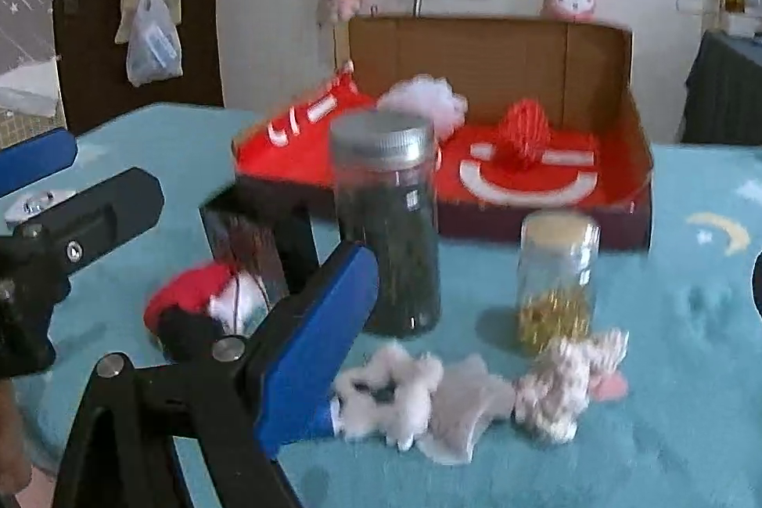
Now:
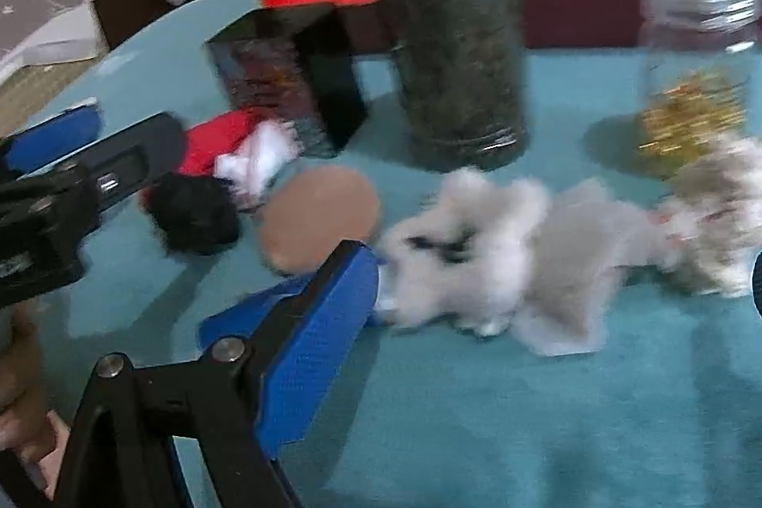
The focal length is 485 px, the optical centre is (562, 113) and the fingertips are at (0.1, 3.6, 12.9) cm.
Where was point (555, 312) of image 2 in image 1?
[445, 438]
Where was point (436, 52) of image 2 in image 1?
[376, 253]
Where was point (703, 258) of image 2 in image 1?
[539, 417]
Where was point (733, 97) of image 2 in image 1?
[579, 310]
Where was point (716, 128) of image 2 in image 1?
[564, 332]
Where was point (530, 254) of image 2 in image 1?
[431, 402]
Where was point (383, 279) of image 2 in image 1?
[336, 407]
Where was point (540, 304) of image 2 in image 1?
[436, 433]
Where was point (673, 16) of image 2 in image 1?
[538, 257]
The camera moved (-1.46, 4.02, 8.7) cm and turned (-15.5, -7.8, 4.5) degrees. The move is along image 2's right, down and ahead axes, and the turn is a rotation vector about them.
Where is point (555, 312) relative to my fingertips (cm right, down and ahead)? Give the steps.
Same point in image 1: (445, 438)
Lens distortion: too large to triangulate
Depth ≈ 13.2 cm
Right of the camera ≈ -0.2 cm
Down from the camera ≈ 5.8 cm
Offset = (right, down, depth) − fingertips = (-0.2, 5.8, 13.2) − (0.1, 3.6, 12.9) = (-0.3, 2.2, 0.3) cm
Between the fingers? no
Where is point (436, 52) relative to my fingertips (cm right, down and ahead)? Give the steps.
Same point in image 1: (376, 253)
Lens distortion: too large to triangulate
Depth ≈ 17.3 cm
Right of the camera = (x − centre x) × depth ÷ focal length = (436 − 562) × 17.3 ÷ 485 = -4.5 cm
Down from the camera = (y − centre y) × depth ÷ focal length = (52 − 113) × 17.3 ÷ 485 = -2.2 cm
Offset = (right, down, depth) − fingertips = (-4.5, -2.2, 17.3) − (0.1, 3.6, 12.9) = (-4.6, -5.8, 4.4) cm
Between the fingers? no
